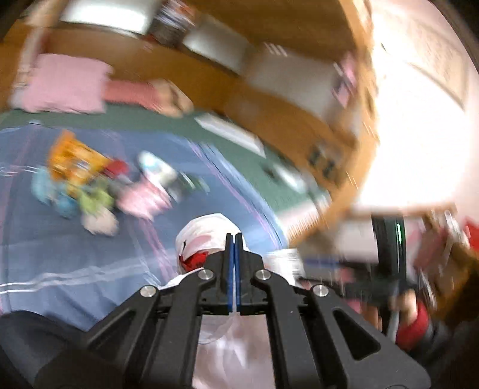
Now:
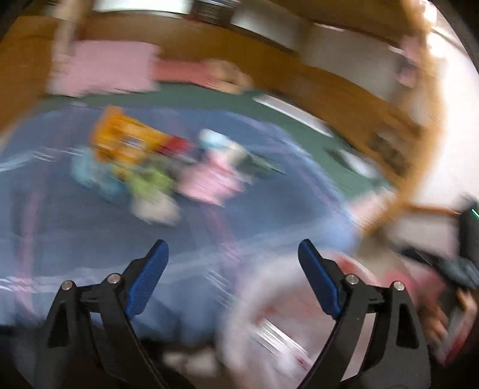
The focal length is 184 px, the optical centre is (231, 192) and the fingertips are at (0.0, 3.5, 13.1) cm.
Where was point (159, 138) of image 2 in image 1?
[102, 161]
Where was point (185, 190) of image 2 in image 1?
[123, 206]
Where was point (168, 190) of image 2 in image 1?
[109, 206]
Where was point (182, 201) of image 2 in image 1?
[121, 215]
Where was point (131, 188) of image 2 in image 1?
[80, 205]
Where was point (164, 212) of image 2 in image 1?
[105, 224]
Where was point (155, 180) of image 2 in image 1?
[98, 197]
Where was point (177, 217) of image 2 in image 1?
[116, 228]
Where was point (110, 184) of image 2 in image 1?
[63, 200]
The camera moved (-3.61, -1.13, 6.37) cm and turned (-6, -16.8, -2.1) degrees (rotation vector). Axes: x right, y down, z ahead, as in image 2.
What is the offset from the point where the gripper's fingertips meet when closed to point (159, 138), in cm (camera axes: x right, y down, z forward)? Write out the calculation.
Same point in image 1: (102, 161)
Lens distortion: too large to triangulate
Depth by eye ≈ 31.6 cm
Right of the camera ≈ -13.7 cm
Down from the camera ≈ -10.1 cm
From the fingertips = (right, down, depth) - fingertips = (-13.7, -10.1, 31.6) - (0.0, 3.5, 13.1) = (-13.7, -13.6, 18.5) cm
Between the fingers? no
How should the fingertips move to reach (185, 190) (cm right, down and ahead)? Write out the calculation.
Same point in image 1: (123, 206)
Lens distortion: too large to triangulate
Depth by eye ≈ 29.9 cm
Right of the camera ≈ -7.8 cm
Down from the camera ≈ -0.3 cm
From the fingertips = (right, down, depth) - fingertips = (-7.8, -0.3, 29.9) - (0.0, 3.5, 13.1) = (-7.8, -3.8, 16.8) cm
Between the fingers? no
